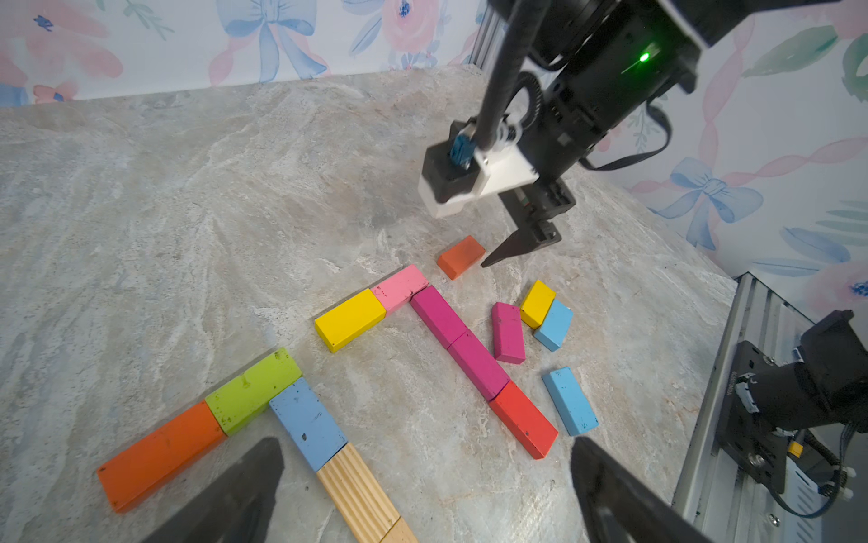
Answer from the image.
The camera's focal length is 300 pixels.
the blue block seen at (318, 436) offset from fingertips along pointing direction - 8.9 cm
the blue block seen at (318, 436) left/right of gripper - Left
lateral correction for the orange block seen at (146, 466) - Left
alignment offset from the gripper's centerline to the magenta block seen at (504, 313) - Right by 8.6 cm, then down by 10.1 cm
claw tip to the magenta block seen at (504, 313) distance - 25.9 cm
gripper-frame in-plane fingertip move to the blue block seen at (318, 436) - Left by 8.1 cm, then down by 11.4 cm
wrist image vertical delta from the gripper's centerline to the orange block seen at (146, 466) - Down by 9.9 cm
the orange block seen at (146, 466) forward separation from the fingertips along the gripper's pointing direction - 5.8 cm
